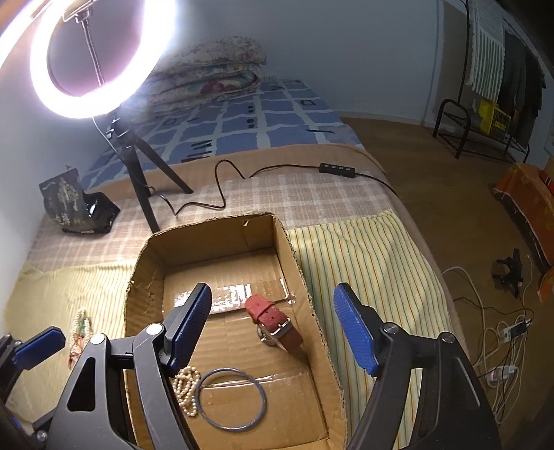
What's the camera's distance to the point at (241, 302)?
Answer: Roughly 8.9 in from the viewpoint.
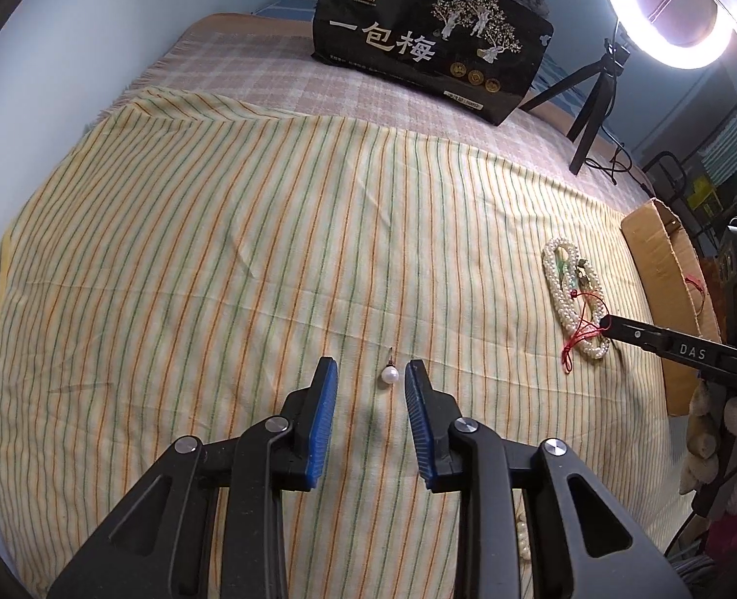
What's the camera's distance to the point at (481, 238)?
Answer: Roughly 7.8 in from the viewpoint.
